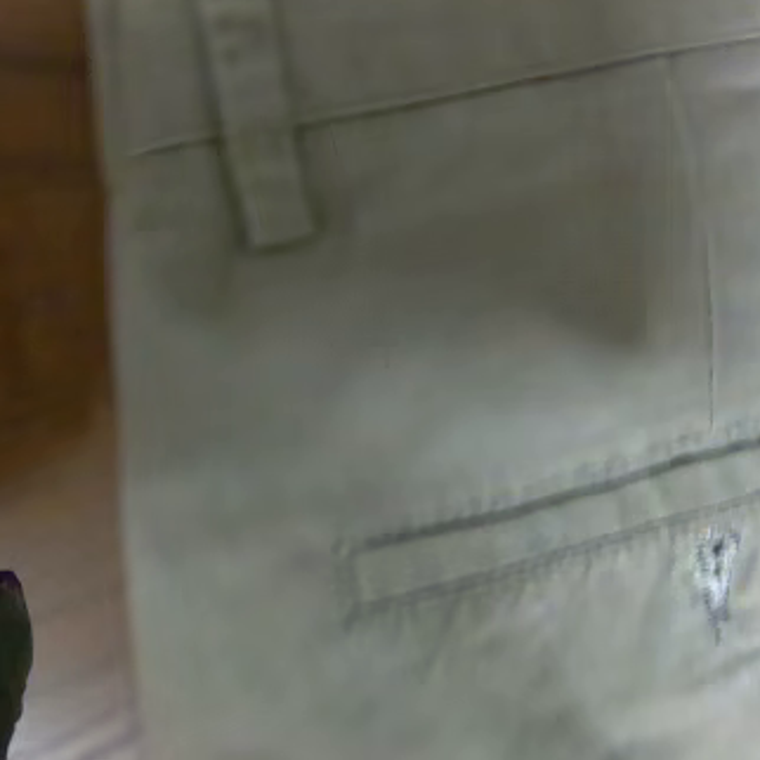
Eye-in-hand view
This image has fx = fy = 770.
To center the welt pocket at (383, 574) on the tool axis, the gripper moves 0.3cm to the left and 2.5cm down.
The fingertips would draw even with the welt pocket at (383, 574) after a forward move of 3.9cm.
